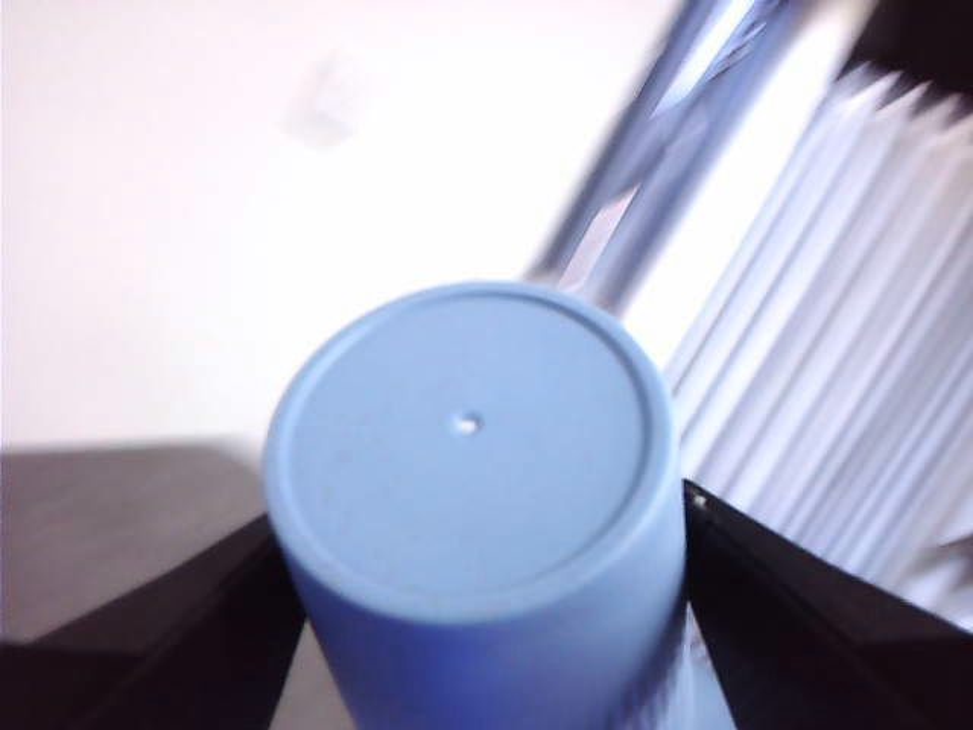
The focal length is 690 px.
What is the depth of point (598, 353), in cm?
10.2
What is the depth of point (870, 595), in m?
0.086
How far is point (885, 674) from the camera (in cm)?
7.2
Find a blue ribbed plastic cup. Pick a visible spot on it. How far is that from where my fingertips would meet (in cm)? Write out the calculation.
Where the fingertips would meet: at (497, 505), depth ≈ 13.3 cm
Blue ribbed plastic cup: at (475, 495), depth ≈ 8.9 cm
Forward = object depth − fingertip depth = 8.9 − 13.3 = -4.4 cm
Right of the fingertips ≈ -0.3 cm
Down from the fingertips ≈ -1.0 cm
Total distance = √(forward² + right² + down²) = √((-4.4)² + (-0.3)² + (-1.0)²) = 4.5 cm
